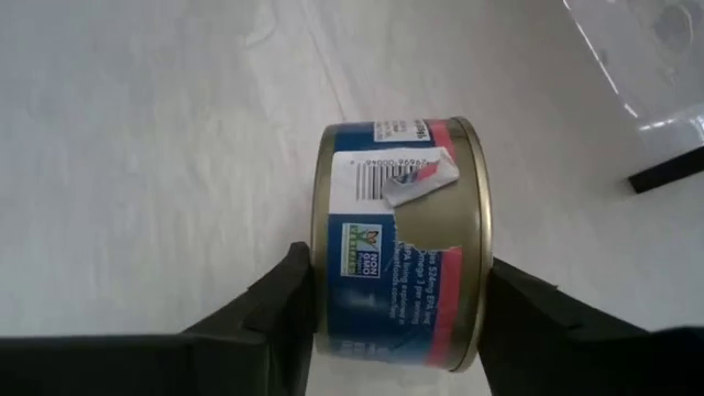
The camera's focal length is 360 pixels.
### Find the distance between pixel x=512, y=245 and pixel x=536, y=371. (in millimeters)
About 127 millimeters apart.

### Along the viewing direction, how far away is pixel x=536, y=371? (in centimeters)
Roughly 6.7 centimeters from the viewpoint.

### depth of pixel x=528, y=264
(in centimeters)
It's 18.3 centimeters away.

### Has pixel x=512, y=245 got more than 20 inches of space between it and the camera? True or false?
False.

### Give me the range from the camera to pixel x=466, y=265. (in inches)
Roughly 3.4 inches.

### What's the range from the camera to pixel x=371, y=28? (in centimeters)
Maybe 21.0 centimeters.

